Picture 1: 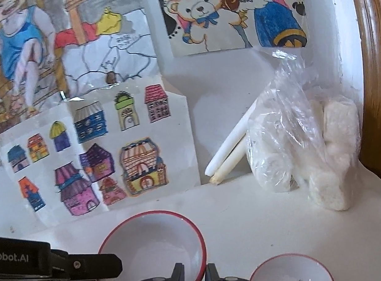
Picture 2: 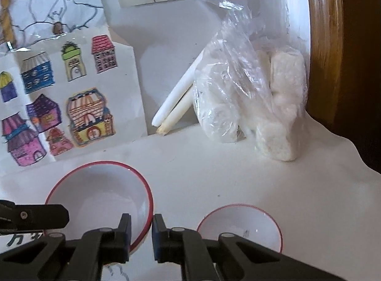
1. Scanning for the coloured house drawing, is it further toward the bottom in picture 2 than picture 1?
no
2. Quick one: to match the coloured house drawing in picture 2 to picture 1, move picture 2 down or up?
down
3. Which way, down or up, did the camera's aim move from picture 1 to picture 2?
down
